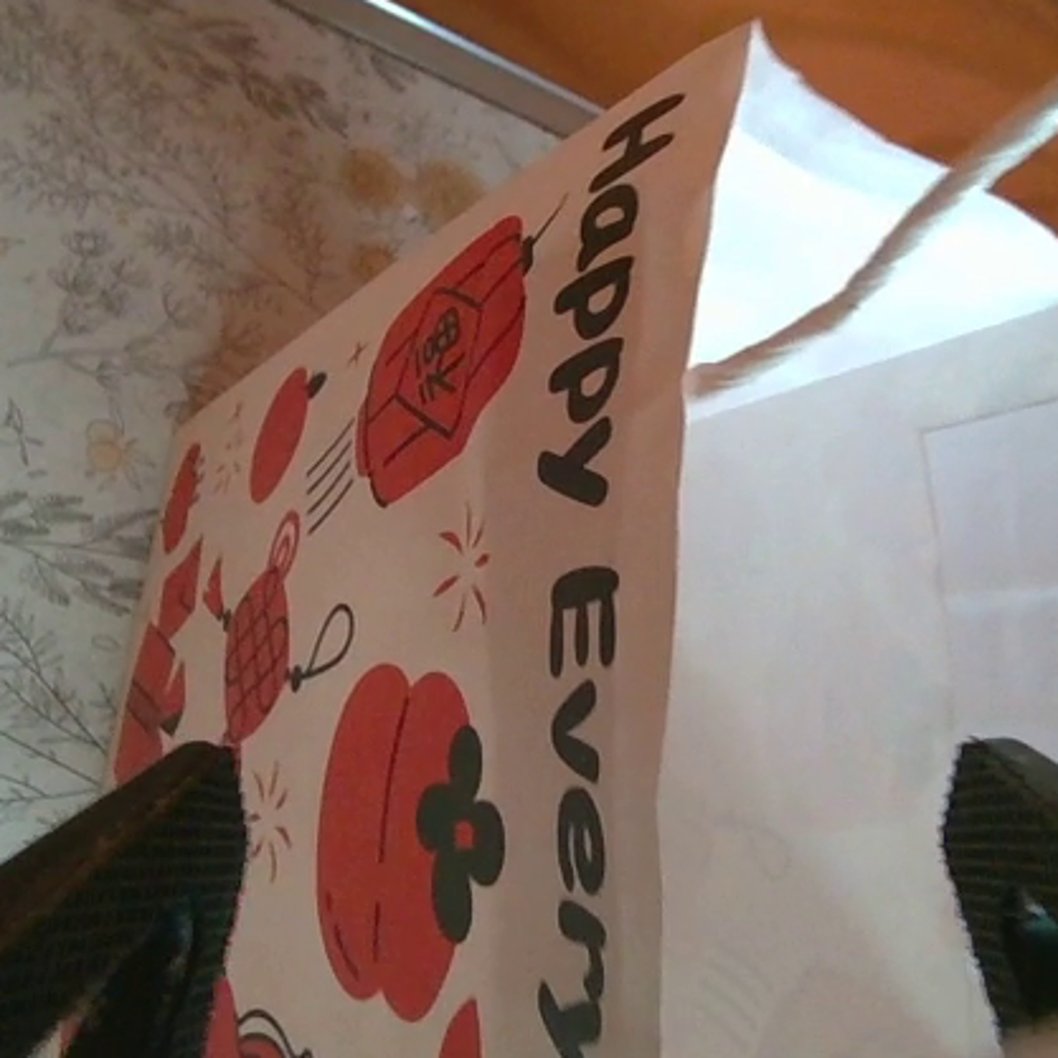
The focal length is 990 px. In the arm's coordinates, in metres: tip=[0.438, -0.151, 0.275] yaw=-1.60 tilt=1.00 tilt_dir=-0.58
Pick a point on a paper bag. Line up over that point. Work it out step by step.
Paper bag: pixel (473, 582)
Spot straight below the gripper: (33, 790)
Gap right in the image: about 0.018 m
Gap up in the image: about 0.031 m
Image right, in the arm's axes = (cos(yaw), sin(yaw)) = (cos(-1.60), sin(-1.60)) = (-0.029, -1.000)
Image up, in the arm's axes = (-sin(yaw), cos(yaw)) = (1.000, -0.029)
Move = gap right * image right + gap up * image up = 0.018 * (-0.029, -1.000) + 0.031 * (1.000, -0.029) = (0.030, -0.019) m
Target = tip + move = (0.438, -0.151) + (0.030, -0.019) = (0.468, -0.170) m
Distance to move = sqrt(0.030^2 + (-0.019)^2) = 0.036 m
Lined up to begin with (within 0.02 m)? 0.036 >= 0.02, so no
